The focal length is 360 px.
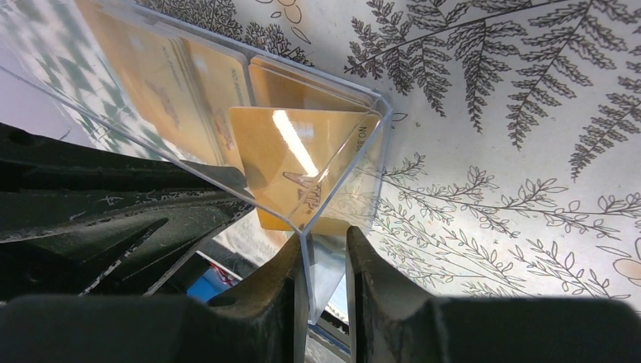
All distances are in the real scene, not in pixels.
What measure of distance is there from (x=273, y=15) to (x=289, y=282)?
0.339 ft

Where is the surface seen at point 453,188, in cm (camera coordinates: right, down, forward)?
(5.2, 0.3, 13.9)

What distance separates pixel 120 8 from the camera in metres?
0.202

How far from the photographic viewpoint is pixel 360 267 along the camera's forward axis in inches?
3.75

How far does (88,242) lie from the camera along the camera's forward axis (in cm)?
13.0

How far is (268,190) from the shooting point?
6.46 inches

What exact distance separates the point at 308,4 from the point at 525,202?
102 mm

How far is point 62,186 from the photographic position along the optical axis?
0.429 feet

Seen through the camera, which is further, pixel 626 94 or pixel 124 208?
pixel 124 208

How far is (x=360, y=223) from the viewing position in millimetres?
200

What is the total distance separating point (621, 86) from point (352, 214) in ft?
0.420

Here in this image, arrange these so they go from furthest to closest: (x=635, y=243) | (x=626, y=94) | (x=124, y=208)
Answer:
(x=124, y=208), (x=635, y=243), (x=626, y=94)

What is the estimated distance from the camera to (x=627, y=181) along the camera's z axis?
0.309 feet

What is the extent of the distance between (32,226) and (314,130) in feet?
0.329

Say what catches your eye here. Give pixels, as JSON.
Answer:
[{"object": "tray wall", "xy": [101, 85]}]

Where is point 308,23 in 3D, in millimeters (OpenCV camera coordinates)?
(-4, -57, 130)

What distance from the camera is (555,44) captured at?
8.4 cm

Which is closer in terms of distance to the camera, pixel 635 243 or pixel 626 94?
pixel 626 94
